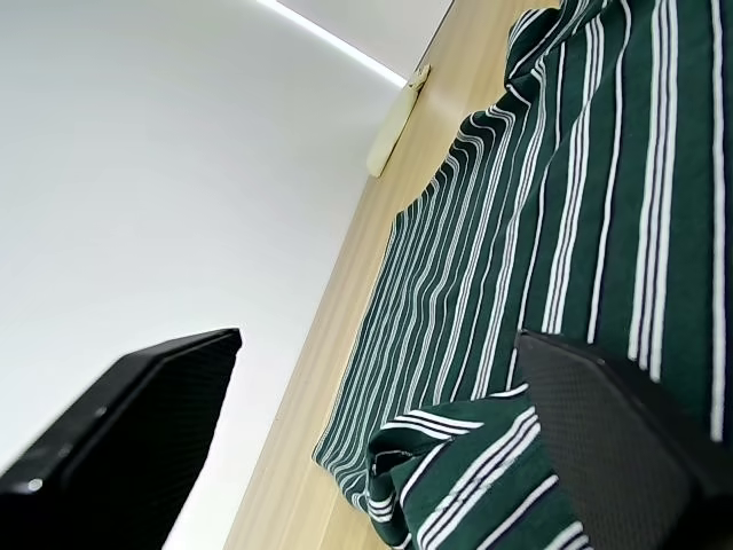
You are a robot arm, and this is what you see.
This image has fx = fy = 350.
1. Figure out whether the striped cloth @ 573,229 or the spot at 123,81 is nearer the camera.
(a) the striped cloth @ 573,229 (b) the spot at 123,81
a
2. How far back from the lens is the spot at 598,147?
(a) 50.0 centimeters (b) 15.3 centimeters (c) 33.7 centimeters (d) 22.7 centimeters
b
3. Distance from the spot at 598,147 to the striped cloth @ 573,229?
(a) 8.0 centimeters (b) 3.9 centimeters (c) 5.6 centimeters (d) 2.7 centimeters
b
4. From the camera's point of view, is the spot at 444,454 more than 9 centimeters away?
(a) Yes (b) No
a
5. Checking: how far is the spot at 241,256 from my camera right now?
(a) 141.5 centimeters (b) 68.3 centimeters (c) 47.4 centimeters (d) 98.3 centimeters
b
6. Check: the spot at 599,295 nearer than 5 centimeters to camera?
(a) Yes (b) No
b
